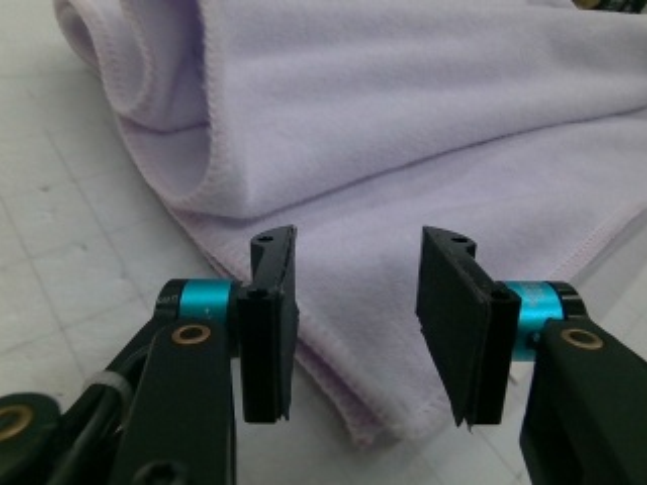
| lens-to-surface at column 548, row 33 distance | 9.3 inches |
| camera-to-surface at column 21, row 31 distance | 6.8 inches |
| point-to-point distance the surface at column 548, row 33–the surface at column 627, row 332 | 6.4 inches |
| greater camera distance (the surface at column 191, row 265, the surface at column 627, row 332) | The surface at column 627, row 332 |
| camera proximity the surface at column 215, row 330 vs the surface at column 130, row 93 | The surface at column 215, row 330 |
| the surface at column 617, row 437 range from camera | 2.0 inches |
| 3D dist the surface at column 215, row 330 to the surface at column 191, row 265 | 2.2 inches |
